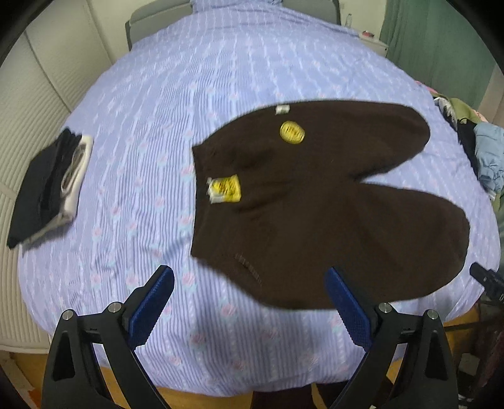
[request] With the camera at the origin and axes x right, y down, z forward, what are the coordinates of the round yellow sticker in millimetres?
[reply] (72, -138, 301)
[request] Roughly where is the yellow tag relative to the camera, in millimetres? Use x right, y down, z forward for the axes and give x, y, z.
[reply] (-31, -33, 248)
